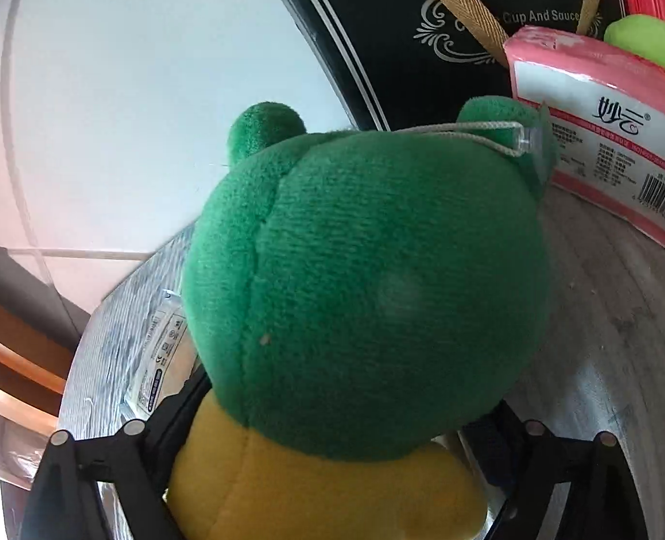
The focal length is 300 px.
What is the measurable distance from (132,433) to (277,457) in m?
0.04

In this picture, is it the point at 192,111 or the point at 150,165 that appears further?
the point at 150,165

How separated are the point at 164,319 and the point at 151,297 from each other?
0.09 m

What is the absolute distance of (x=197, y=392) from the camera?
3.28 inches

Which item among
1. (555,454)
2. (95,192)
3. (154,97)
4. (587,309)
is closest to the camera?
(555,454)

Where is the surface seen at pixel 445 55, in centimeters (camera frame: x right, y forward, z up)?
(6.5, 13.0, 12.5)

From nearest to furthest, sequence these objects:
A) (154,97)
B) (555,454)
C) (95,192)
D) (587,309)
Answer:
(555,454) < (587,309) < (154,97) < (95,192)

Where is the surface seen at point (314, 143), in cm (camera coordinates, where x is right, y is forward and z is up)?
(-0.4, 6.3, 2.9)

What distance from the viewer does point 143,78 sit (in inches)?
7.45

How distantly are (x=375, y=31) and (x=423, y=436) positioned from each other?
17.6 centimetres

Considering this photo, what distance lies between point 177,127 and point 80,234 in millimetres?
200

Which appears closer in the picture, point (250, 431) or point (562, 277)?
point (250, 431)

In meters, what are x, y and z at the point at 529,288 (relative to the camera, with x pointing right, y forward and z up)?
(0.043, 0.055, -0.004)

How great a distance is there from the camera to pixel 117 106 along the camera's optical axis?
198 mm

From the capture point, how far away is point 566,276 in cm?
10.9

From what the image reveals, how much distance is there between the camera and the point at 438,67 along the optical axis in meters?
0.14

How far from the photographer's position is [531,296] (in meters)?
0.06

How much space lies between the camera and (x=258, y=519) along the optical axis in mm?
43

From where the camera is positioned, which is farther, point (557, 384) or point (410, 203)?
point (557, 384)

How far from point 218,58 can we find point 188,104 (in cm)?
5.2

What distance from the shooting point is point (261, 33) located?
0.634 feet

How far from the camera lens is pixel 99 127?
20.4 cm

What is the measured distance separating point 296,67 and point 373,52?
0.415ft
